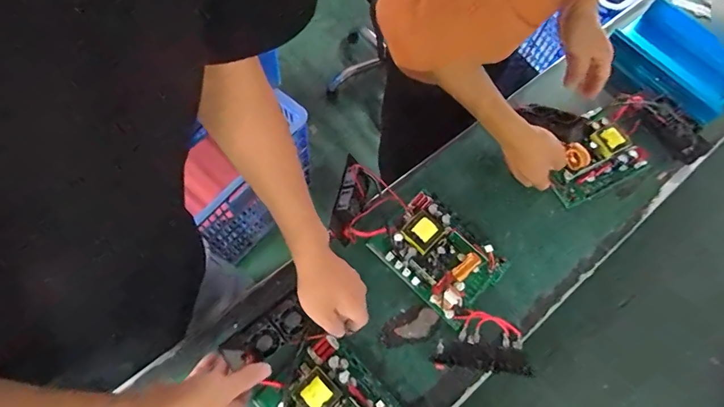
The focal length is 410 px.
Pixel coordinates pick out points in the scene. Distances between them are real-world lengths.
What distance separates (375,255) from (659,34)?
63.0cm

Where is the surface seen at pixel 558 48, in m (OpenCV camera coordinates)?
(0.523, -0.414, 1.094)

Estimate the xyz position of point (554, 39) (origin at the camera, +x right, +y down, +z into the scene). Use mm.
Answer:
(508, -432, 1082)

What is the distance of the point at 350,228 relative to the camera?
551 mm

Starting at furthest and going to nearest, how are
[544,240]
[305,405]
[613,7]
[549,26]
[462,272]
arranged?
[549,26]
[613,7]
[544,240]
[462,272]
[305,405]

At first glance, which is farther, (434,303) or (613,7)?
(613,7)

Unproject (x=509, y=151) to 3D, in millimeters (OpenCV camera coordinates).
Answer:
(193, -68, 538)

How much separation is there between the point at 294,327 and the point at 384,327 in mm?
119

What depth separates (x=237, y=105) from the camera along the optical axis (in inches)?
14.78

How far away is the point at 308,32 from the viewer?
149.5 centimetres

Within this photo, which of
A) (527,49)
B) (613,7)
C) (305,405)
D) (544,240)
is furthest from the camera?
(527,49)

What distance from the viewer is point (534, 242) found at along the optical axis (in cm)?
58.7

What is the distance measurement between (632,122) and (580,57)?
5.45 inches

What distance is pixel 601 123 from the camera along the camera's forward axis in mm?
620

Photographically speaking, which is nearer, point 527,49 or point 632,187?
point 632,187

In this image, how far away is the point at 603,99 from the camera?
2.287 feet

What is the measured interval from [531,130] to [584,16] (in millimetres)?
173

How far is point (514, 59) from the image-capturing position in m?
1.237

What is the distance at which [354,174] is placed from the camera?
579 mm

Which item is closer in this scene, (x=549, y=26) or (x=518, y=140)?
(x=518, y=140)

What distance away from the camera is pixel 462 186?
2.083 feet

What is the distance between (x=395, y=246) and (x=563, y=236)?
244 millimetres

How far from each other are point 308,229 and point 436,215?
0.217 metres
